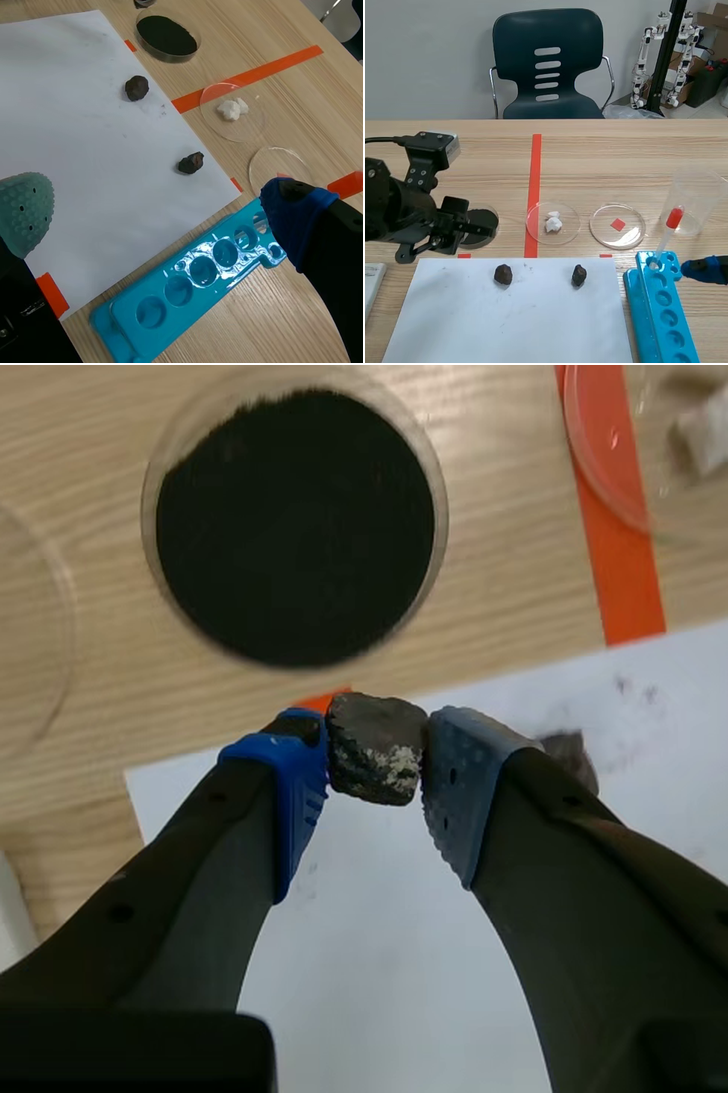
How far apart, point to point, are the small dark mineral at (x=376, y=749) and the white paper at (x=442, y=972)? (in mm) Reply in plain English. Straight line: 104mm.
How far apart, point to point, are the point at (x=688, y=820) and the point at (x=55, y=683)? (in mm) Reply in plain English. Straight line: 211mm.
How far apart, point to point, are the point at (x=559, y=813) and the point at (x=431, y=613)? (in mm) Reply in plain English. Straight line: 104mm.
How far apart, point to point, are the point at (x=168, y=887) and the point at (x=531, y=426)? (in mm) Reply in plain English. Straight line: 176mm.
For this image, determine the depth of the white paper at (x=442, y=972). (in mm) Reply in plain English. Close to 202mm.
Find the depth of the point at (x=688, y=820). (in mm) Reply in plain English. 204mm, roughly.
Compared to the point at (x=168, y=887), how much farther from the lens is the small dark mineral at (x=376, y=749)? (in mm) Reply in plain English. Around 57mm, I think.
Need depth of the point at (x=531, y=426) from the camera. (in mm) Reply in plain English. 187mm from the camera.
